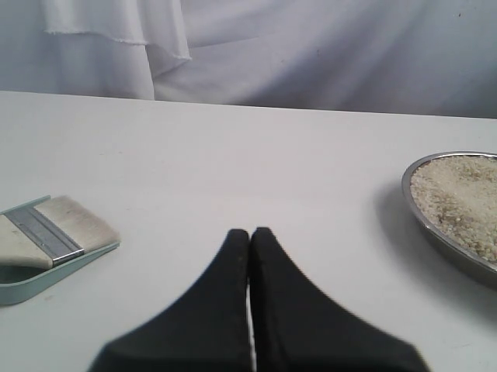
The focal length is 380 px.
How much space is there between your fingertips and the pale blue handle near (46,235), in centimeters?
Approximately 30.3 centimeters.
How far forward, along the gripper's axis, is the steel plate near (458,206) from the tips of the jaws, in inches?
About 9.9 inches.
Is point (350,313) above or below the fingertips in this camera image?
Below.
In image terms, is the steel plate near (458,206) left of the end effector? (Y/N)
N
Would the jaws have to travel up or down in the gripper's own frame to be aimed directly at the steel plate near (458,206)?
Down.
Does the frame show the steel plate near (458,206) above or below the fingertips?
Above.
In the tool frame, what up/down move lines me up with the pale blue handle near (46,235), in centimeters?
11.1 centimeters down.
